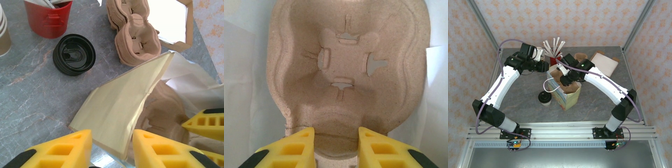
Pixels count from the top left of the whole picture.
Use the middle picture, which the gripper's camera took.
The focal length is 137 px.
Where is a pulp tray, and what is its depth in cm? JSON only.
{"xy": [346, 70], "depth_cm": 12.6}
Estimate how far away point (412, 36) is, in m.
0.084
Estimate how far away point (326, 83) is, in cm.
12.7
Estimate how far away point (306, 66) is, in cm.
11.0
